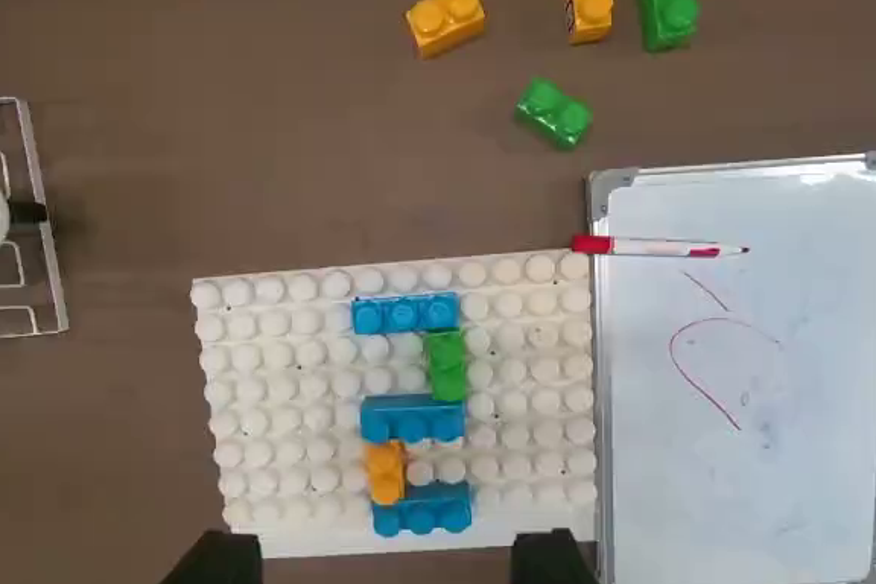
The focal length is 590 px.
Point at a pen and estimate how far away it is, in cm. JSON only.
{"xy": [660, 248], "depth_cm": 54.3}
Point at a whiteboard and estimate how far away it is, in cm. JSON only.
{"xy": [788, 473], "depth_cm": 57.9}
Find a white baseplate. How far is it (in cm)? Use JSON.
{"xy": [285, 412], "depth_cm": 57.2}
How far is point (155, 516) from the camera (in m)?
0.63
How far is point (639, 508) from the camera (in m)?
0.59
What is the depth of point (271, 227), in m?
0.58
